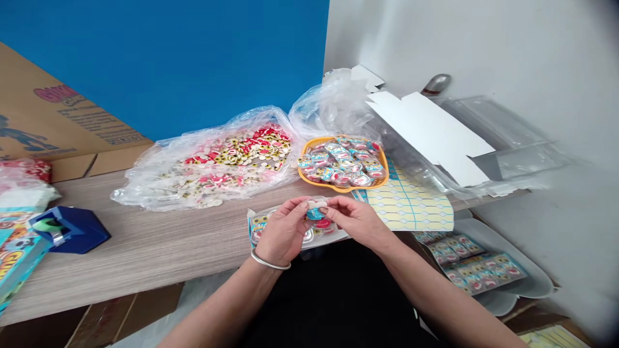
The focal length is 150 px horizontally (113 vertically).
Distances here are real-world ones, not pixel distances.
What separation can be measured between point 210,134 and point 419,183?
65.2cm

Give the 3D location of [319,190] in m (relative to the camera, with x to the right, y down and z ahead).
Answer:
(0.030, 0.068, 0.465)

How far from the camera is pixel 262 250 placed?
0.214 meters

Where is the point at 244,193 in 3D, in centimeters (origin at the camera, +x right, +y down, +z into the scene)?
(-19.2, 7.6, 43.8)

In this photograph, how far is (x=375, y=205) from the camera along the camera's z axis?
43.4cm

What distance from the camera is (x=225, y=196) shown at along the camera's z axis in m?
0.439

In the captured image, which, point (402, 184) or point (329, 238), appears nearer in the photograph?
point (329, 238)

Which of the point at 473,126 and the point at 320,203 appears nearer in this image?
the point at 320,203

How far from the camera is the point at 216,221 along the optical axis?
405 millimetres

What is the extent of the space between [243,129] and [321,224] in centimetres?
44.9

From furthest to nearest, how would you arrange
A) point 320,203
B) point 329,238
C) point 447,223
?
point 447,223 → point 329,238 → point 320,203

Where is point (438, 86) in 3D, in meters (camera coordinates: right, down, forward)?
(0.477, -0.432, 0.568)

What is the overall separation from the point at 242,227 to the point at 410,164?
0.528 metres

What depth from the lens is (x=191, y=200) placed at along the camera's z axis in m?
0.426

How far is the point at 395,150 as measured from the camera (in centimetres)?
50.1

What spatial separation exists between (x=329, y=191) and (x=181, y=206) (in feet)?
1.400

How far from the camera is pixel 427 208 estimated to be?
1.429 feet

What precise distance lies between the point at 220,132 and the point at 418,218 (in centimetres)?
65.3

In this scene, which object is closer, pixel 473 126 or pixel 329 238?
pixel 329 238

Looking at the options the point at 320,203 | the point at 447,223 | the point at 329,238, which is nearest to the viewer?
the point at 320,203

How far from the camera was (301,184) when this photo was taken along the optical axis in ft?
1.589

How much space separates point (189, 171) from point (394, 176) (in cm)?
65.6

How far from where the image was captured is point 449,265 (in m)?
0.576
